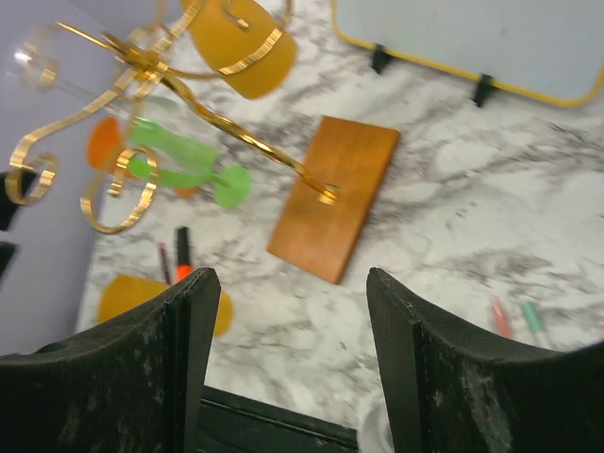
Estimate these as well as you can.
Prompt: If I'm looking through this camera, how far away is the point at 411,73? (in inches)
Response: The camera is 19.6 inches from the point at 411,73.

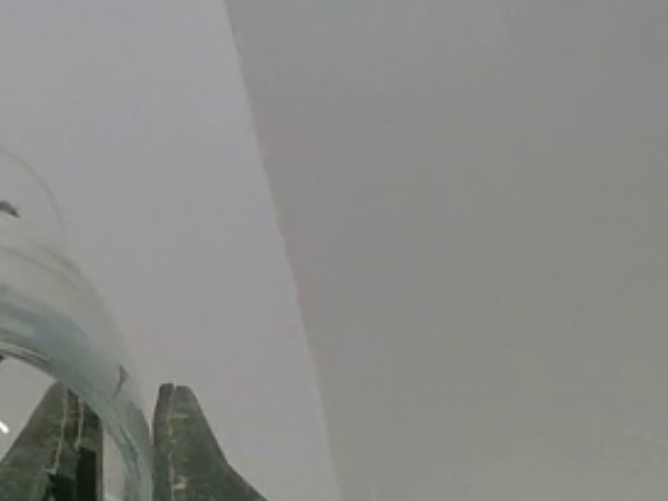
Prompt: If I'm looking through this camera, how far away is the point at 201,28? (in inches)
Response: The camera is 29.6 inches from the point at 201,28.

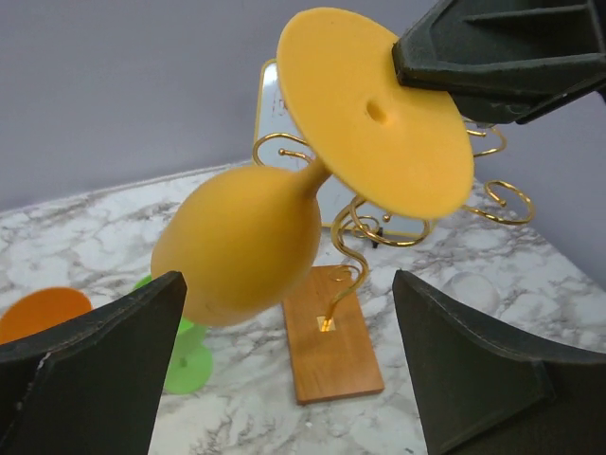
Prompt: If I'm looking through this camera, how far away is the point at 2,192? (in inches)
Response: The camera is 24.9 inches from the point at 2,192.

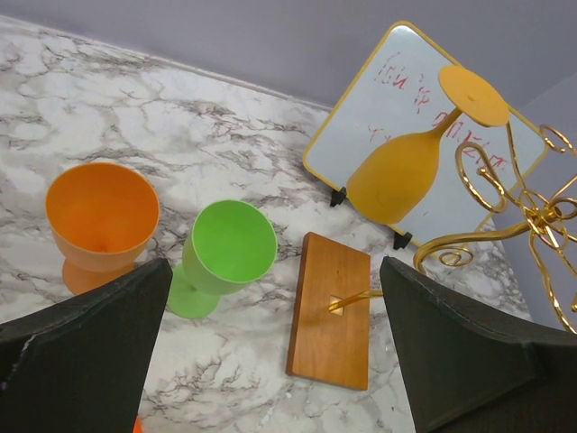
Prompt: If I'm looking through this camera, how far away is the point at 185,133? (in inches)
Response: The camera is 21.8 inches from the point at 185,133.

